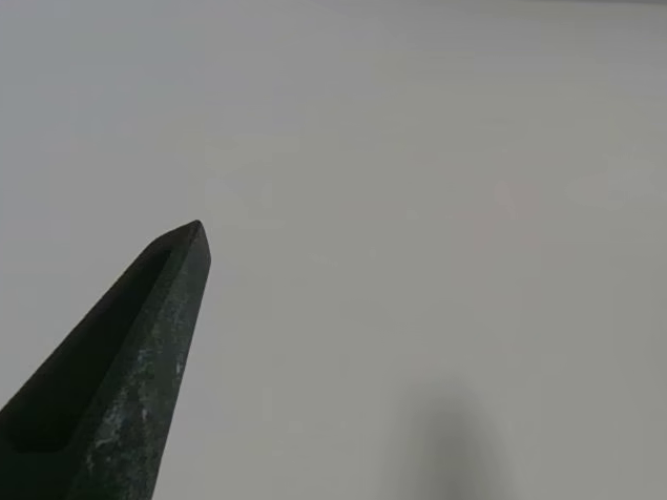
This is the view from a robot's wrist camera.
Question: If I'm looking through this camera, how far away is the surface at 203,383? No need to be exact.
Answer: 0.22 m.

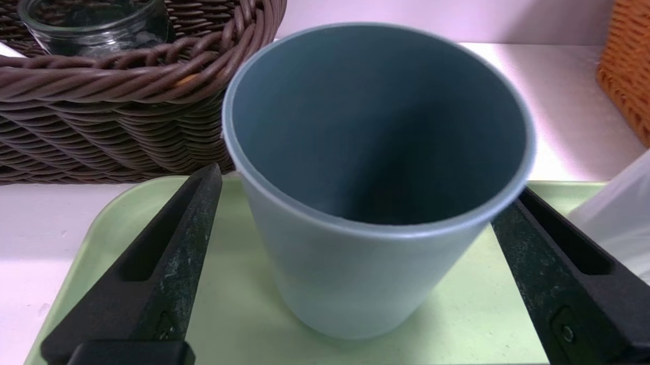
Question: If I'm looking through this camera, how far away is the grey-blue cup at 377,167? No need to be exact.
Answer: 0.14 m.

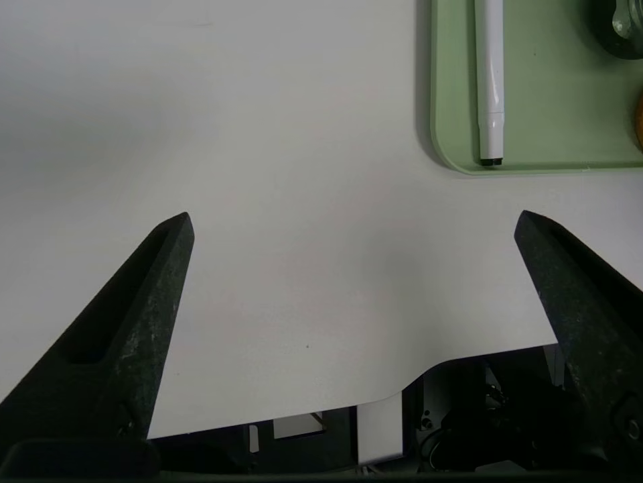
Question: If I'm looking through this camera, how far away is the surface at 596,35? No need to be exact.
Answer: 0.31 m.

